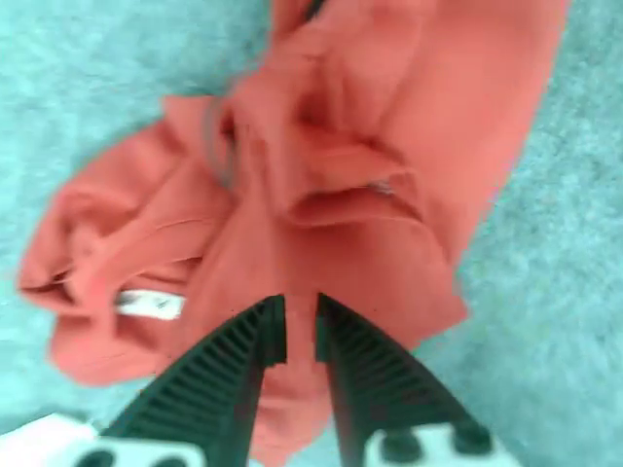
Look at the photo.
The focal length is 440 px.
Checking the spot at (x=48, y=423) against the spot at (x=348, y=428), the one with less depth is the spot at (x=348, y=428).
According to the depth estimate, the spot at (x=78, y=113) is 19.0cm from the camera.
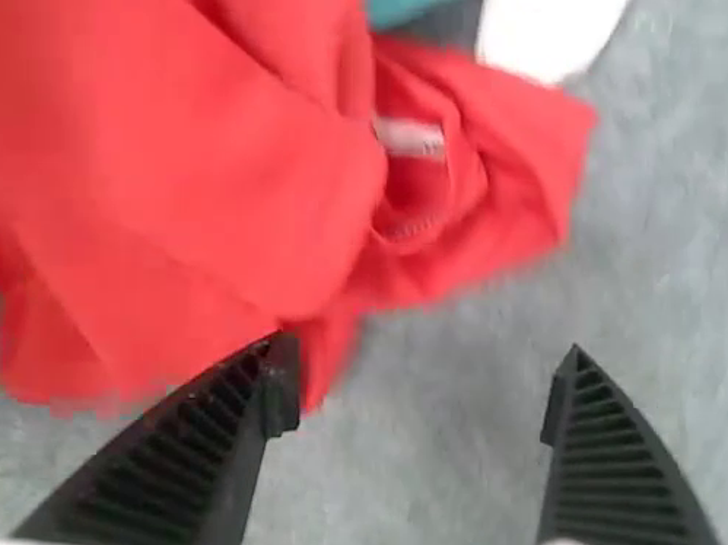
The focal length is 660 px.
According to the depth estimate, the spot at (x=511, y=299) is 23.4cm from the camera.
